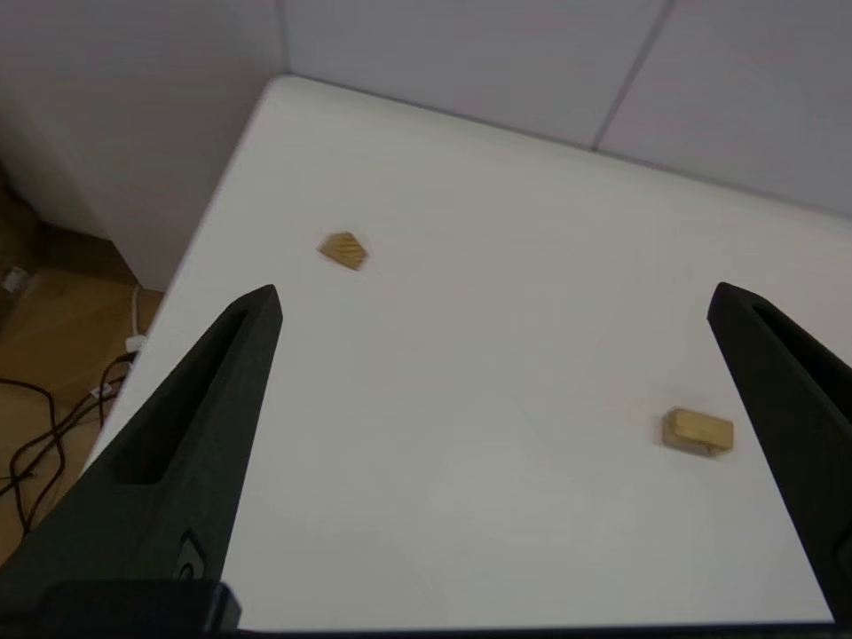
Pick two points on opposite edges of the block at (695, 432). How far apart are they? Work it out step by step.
True span ≈ 6.8 cm
Edge pixels: (663, 424), (732, 442)
Apparent span = √((732 − 663)² + (442 − 424)²) = 71 px
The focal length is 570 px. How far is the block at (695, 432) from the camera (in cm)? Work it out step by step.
Depth = focal length × true span / apparent span = 570 × 6.8 / 71 = 54.6 cm
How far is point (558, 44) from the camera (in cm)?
62.5
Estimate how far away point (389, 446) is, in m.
0.534
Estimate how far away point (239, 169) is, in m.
0.649
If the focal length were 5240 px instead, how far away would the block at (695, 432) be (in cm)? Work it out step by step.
Depth = focal length × true span / apparent span = 5240 × 6.8 / 71 = 501.9 cm
